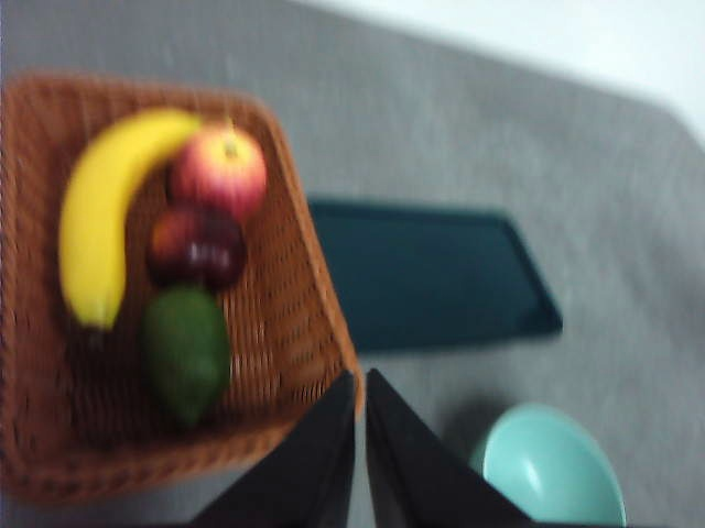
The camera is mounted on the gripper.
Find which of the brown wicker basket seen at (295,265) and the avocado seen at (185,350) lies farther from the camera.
brown wicker basket
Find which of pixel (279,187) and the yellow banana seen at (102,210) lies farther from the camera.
pixel (279,187)
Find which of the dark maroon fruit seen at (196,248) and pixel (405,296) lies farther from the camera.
pixel (405,296)
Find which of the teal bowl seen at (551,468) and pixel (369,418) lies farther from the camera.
teal bowl seen at (551,468)
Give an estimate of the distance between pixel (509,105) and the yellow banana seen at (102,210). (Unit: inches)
23.9
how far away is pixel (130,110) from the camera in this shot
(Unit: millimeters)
377
